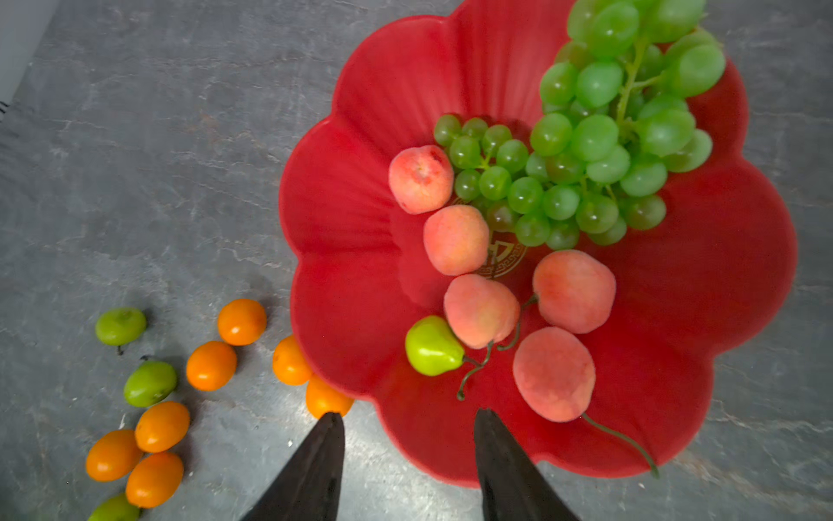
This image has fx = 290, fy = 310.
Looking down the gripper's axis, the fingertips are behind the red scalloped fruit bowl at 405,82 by 162 mm.
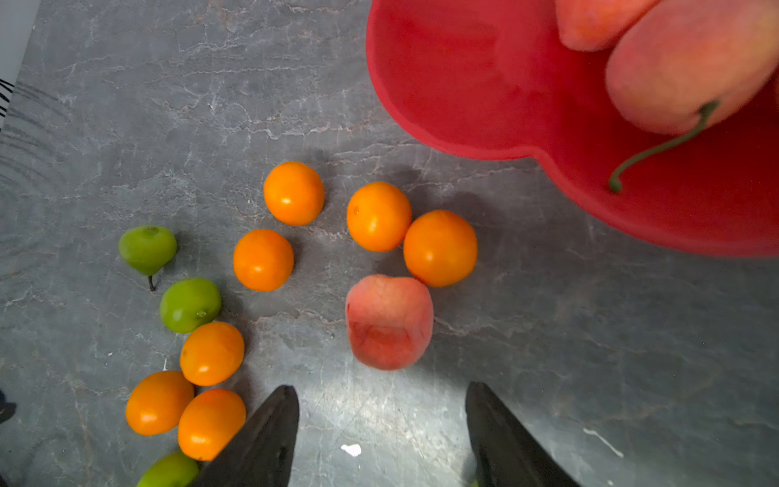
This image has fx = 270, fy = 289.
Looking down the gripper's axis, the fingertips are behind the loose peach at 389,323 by 22 mm.
